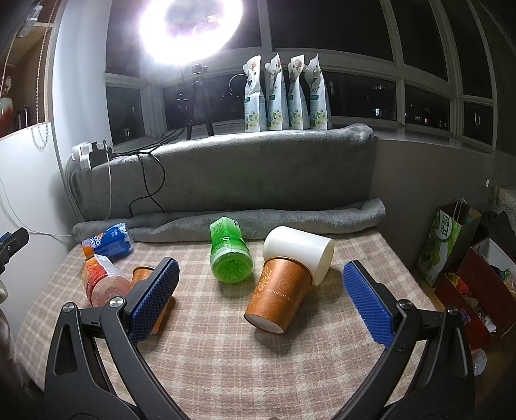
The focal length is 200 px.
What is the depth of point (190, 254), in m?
0.377
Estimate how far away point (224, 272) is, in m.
0.288
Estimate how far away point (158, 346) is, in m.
0.190
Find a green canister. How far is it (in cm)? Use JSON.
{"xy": [230, 258], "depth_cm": 28.0}
